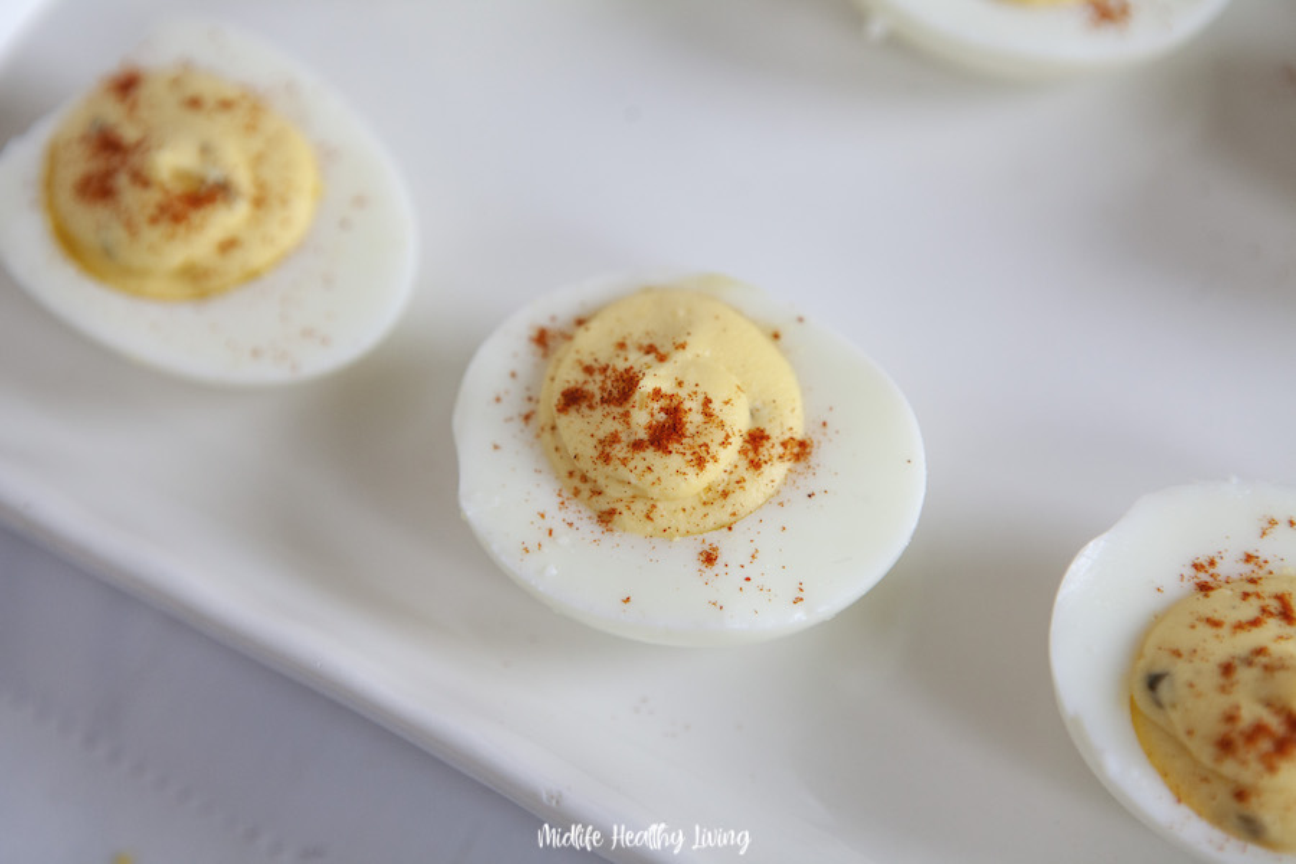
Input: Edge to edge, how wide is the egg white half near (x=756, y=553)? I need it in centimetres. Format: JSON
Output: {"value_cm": 4.1}
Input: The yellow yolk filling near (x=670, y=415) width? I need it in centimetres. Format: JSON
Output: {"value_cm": 3.0}
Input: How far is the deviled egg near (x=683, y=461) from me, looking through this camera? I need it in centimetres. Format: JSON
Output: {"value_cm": 16.2}
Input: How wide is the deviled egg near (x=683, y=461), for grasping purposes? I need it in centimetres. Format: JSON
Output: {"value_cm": 4.2}
